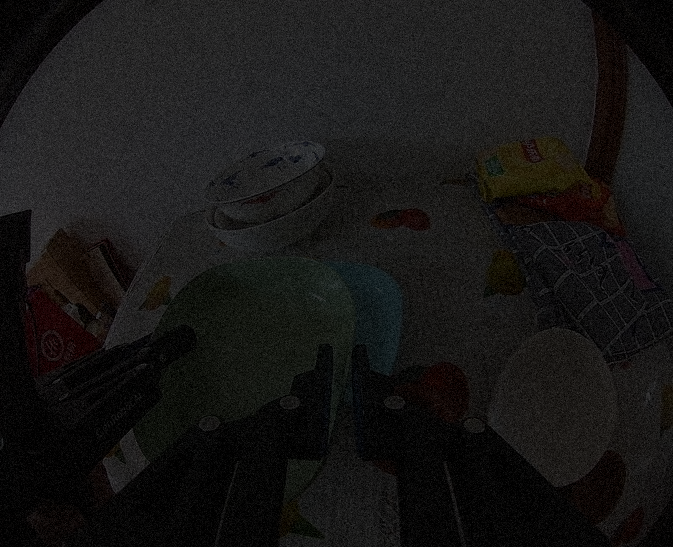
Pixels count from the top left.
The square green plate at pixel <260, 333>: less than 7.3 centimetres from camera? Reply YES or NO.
NO
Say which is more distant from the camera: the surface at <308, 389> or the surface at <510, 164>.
The surface at <510, 164>
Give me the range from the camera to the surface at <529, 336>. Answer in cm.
Roughly 21.0 centimetres
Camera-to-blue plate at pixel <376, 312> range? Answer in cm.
Roughly 25.1 centimetres
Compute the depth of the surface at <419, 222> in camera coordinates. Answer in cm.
Roughly 33.9 centimetres
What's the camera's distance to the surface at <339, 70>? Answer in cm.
Roughly 29.5 centimetres
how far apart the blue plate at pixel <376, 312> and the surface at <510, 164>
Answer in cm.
Roughly 29.6 centimetres
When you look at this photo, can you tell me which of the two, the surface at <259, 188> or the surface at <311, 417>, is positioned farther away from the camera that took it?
The surface at <259, 188>
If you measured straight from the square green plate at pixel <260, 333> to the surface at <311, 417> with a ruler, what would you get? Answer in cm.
Roughly 9.8 centimetres
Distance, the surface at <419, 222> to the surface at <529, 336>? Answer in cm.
Roughly 20.8 centimetres
